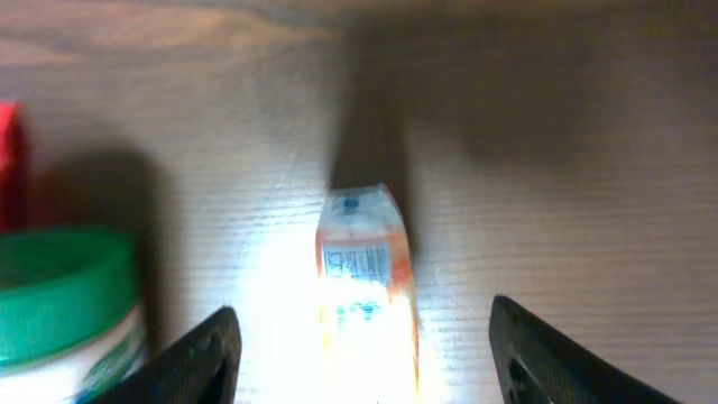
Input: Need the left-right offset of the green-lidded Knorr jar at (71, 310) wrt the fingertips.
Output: left 0.091 m
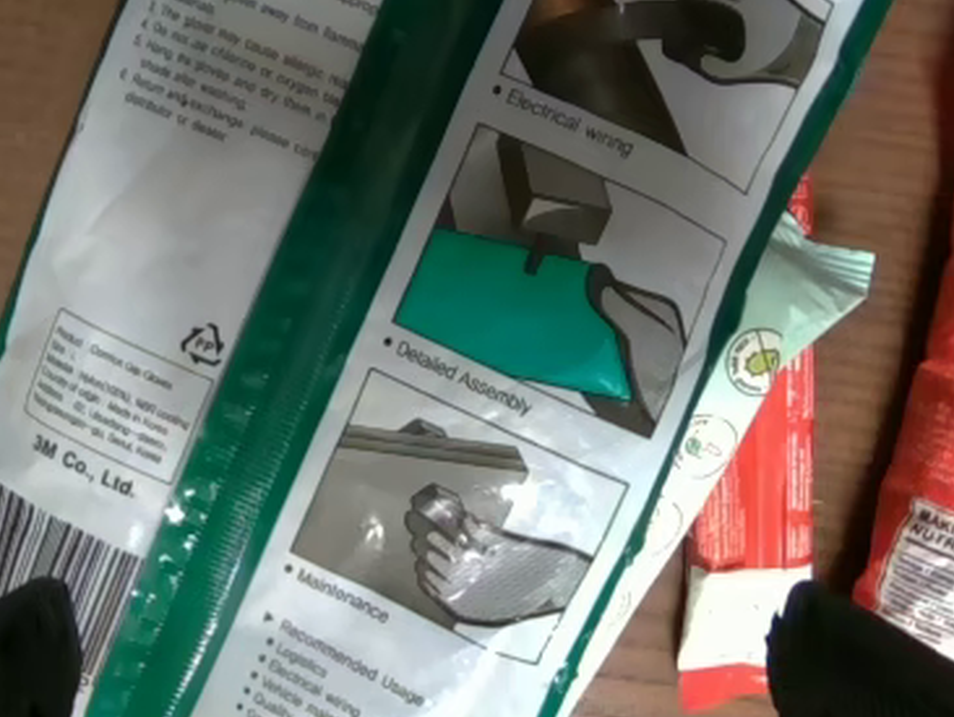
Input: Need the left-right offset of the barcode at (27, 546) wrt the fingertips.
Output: left 0.074 m
